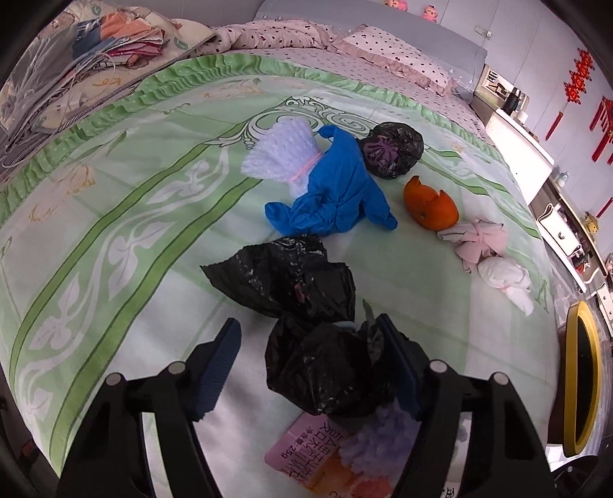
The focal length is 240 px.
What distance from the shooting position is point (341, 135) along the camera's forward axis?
15.1cm

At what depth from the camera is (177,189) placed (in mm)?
185

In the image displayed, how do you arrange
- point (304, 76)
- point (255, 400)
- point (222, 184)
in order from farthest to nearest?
point (304, 76)
point (222, 184)
point (255, 400)

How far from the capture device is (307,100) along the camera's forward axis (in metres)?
0.369

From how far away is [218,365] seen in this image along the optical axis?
8.3 centimetres

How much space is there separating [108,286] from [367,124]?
1.362ft

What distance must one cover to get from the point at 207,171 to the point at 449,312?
25.4 cm

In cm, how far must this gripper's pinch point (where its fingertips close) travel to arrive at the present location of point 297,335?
3.0

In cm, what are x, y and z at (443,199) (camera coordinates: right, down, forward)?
(13.3, -6.0, 19.5)

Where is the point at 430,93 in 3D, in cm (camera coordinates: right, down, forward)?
(64.5, -87.6, 87.0)

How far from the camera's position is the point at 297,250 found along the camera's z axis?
0.137 meters

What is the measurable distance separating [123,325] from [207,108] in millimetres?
341

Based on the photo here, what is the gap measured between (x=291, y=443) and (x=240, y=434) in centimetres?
2.8

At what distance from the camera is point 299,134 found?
6.74 inches

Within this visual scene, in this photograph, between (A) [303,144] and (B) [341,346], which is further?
(A) [303,144]

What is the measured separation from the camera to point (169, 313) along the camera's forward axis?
0.127 metres

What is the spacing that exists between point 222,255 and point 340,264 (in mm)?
82

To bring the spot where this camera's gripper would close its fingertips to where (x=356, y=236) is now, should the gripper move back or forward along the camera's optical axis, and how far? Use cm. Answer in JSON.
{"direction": "forward", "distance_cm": 5.9}

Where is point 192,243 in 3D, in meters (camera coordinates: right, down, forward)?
(-0.083, -0.013, 0.157)

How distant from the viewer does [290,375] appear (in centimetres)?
8.7

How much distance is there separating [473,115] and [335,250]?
1291 mm

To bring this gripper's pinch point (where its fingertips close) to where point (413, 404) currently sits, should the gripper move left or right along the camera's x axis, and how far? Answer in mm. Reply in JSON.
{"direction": "right", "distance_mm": 36}

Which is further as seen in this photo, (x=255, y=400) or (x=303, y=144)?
(x=303, y=144)

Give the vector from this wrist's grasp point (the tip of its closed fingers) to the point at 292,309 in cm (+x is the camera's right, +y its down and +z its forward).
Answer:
(-0.7, -1.0, -1.1)

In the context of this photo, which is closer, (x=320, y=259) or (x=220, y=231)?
(x=320, y=259)

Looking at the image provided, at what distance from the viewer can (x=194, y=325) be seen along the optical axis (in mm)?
127

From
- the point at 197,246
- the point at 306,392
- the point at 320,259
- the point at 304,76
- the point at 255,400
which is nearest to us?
the point at 306,392
